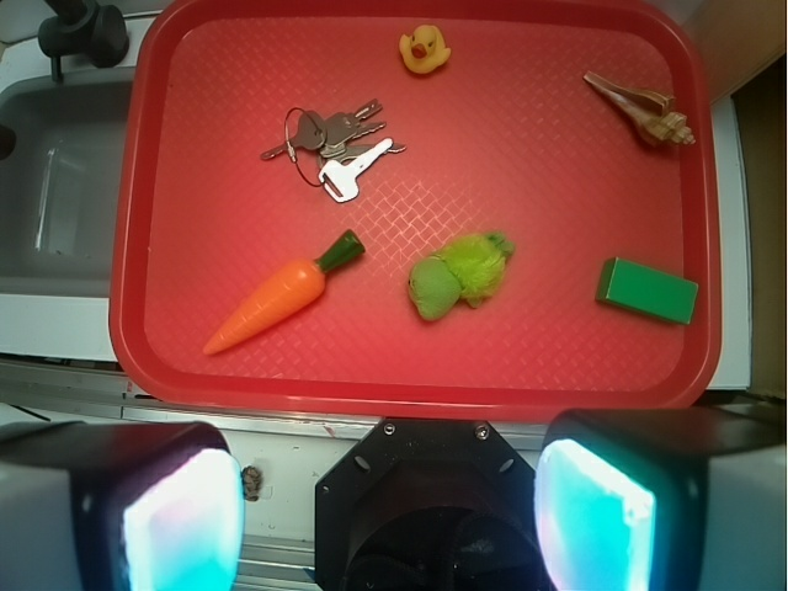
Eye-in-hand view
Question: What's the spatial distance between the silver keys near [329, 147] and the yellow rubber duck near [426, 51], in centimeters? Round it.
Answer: around 9 cm

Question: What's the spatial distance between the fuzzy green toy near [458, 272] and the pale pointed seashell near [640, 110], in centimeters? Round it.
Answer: around 18 cm

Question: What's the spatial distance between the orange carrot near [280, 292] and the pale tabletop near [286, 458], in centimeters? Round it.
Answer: around 11 cm

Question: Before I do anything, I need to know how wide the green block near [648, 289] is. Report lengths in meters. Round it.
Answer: around 0.03 m

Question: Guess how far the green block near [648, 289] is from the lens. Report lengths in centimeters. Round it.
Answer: around 26 cm

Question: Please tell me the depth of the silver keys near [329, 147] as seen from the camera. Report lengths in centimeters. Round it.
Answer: around 28 cm

